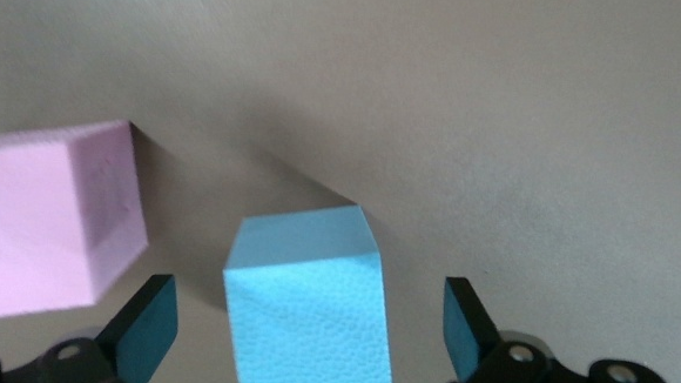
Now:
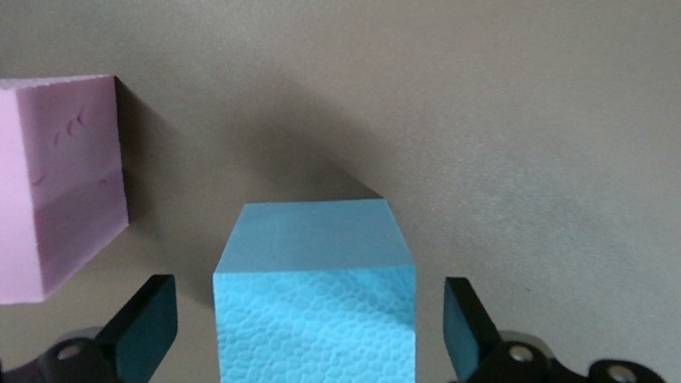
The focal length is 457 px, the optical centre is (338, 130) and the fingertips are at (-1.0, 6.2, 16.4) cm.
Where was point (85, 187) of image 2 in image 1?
[114, 214]
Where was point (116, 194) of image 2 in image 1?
[137, 218]
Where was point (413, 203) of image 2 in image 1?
[382, 206]
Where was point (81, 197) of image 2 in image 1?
[112, 222]
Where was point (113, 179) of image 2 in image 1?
[133, 206]
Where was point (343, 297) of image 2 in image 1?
[326, 282]
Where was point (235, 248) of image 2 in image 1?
[239, 251]
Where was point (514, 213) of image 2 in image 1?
[468, 209]
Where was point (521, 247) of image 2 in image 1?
[476, 236]
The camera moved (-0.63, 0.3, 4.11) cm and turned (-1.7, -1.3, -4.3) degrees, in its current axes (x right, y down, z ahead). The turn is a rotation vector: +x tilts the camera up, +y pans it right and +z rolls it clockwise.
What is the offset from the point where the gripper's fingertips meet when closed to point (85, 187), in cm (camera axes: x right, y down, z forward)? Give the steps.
Match in image 1: (114, 214)
Lens distortion: small
With the camera's turn undone = (114, 214) rotated by (1.7, 1.3, 4.3) degrees = (123, 183)
Disparity in x = 123 - 85 = 38 px
Pixels from centre = 123 - 338 = -215 px
Depth = (focal length * move right - pixels from centre * move ahead) / disparity = (457 * (-0.63) - (-215) * 4.11) / 38 = (-287.91 - (-883.65)) / 38 = 595.74 / 38 = 15.7 cm
Right of the camera = (x - centre x) * depth / focal length = (85 - 338) * 15.7 / 457 = -8.7 cm
Down from the camera = (y - centre y) * depth / focal length = (187 - 130) * 15.7 / 457 = 2.0 cm
Offset = (right, down, depth) - fingertips = (-8.7, 2.0, 15.7) - (-1.0, 6.2, 16.4) = (-7.7, -4.2, -0.7) cm
Between the fingers? no
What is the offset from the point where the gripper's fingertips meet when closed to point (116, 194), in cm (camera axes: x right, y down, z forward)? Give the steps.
Match in image 1: (137, 218)
Lens distortion: small
With the camera's turn undone = (137, 218) rotated by (1.7, 1.3, 4.3) degrees = (145, 189)
Disparity in x = 145 - 116 = 29 px
Pixels from centre = 145 - 338 = -193 px
Depth = (focal length * move right - pixels from centre * move ahead) / disparity = (457 * (-0.63) - (-193) * 4.11) / 29 = (-287.91 - (-793.23)) / 29 = 505.32 / 29 = 17.4 cm
Right of the camera = (x - centre x) * depth / focal length = (116 - 338) * 17.4 / 457 = -8.5 cm
Down from the camera = (y - centre y) * depth / focal length = (194 - 130) * 17.4 / 457 = 2.4 cm
Offset = (right, down, depth) - fingertips = (-8.5, 2.4, 17.4) - (-1.0, 6.2, 16.4) = (-7.5, -3.8, 1.0) cm
Between the fingers? no
